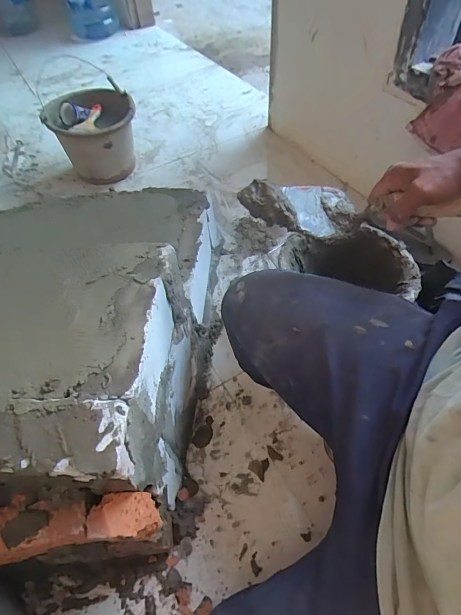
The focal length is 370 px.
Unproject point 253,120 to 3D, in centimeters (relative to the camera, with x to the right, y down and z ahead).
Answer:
(8.7, -70.7, 140.9)

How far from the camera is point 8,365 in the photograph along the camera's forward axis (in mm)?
677

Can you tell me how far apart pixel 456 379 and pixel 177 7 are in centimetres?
257.9

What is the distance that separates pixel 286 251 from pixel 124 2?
1.78m

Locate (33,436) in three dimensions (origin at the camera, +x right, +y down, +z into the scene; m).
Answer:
(-0.205, 0.134, 0.388)

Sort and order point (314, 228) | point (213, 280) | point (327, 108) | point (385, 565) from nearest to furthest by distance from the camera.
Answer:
point (385, 565), point (314, 228), point (213, 280), point (327, 108)

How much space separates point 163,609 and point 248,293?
0.48 meters

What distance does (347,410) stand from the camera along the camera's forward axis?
1.468 ft

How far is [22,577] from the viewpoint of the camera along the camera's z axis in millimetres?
570

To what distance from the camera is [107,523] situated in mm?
426

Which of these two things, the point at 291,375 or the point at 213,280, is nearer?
the point at 291,375

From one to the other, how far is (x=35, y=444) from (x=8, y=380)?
0.36 meters

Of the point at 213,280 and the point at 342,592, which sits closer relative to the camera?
the point at 342,592

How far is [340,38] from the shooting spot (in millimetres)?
1002

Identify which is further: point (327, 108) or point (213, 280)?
point (327, 108)

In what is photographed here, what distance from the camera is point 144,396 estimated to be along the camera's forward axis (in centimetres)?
45.5

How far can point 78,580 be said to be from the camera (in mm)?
569

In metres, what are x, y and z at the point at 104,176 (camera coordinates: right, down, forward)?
(-0.397, -0.412, 1.179)

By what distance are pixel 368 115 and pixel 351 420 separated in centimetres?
87.3

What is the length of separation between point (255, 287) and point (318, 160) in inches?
32.07

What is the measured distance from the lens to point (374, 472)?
15.63 inches

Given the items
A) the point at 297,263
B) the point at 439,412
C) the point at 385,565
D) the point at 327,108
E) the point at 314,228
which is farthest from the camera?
the point at 327,108

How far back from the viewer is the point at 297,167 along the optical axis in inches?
47.46
